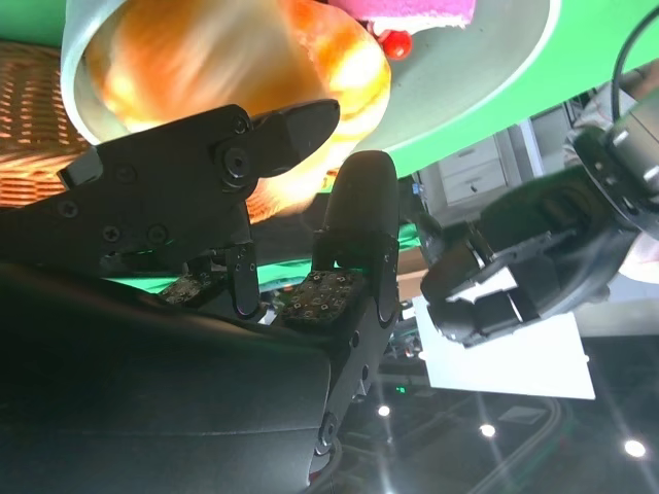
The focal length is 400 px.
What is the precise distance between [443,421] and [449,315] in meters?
5.035

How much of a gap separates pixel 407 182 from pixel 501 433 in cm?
380.8

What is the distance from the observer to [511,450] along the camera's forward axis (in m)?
3.817

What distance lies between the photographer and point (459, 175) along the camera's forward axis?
7.101 feet

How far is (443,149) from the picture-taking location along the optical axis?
0.645 m

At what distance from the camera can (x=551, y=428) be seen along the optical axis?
12.549 ft

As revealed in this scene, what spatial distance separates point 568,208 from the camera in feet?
0.633

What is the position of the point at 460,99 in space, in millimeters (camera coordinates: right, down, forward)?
(70, -82, 222)

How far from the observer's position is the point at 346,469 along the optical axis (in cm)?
435.5

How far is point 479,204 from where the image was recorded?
6.996ft

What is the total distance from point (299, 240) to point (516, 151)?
4.638 ft

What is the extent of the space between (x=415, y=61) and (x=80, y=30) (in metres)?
0.178

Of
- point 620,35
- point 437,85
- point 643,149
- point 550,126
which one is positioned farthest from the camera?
point 550,126

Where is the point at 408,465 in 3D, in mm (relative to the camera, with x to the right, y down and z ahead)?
(767, 2313, 4172)

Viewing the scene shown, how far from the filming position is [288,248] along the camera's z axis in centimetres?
101.2

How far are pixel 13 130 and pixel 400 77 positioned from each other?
21.1cm

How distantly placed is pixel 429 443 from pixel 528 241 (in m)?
4.832

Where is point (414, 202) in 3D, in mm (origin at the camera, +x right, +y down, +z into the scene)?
(254, -140, 1288)

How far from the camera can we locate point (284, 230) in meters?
1.012

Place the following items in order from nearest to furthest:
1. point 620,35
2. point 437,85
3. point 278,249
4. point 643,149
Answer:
point 643,149
point 437,85
point 620,35
point 278,249

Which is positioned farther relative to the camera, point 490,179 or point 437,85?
point 490,179

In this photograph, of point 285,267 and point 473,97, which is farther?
point 285,267
